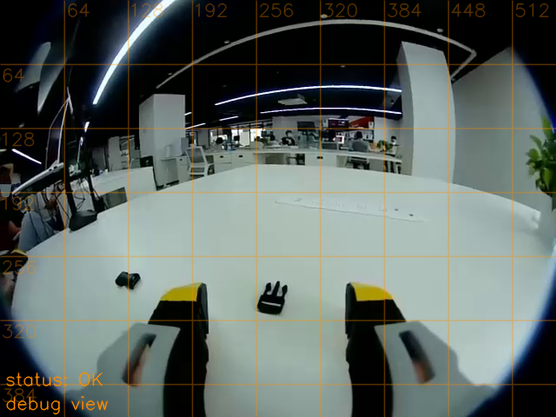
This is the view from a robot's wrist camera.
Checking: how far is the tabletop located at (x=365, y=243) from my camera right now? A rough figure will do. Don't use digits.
Twenty-one centimetres

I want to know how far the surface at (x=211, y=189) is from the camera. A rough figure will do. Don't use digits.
Forty-nine centimetres

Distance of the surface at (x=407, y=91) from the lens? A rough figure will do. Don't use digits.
One hundred seventy-two centimetres

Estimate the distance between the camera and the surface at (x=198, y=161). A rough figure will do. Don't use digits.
Three hundred four centimetres

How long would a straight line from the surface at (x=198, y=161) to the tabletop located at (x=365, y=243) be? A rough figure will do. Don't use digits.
Three hundred thirty-five centimetres

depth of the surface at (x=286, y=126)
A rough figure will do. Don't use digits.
Five hundred seven centimetres

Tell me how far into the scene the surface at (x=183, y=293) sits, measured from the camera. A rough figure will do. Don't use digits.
Nine centimetres

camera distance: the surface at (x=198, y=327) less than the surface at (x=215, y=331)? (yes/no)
Yes

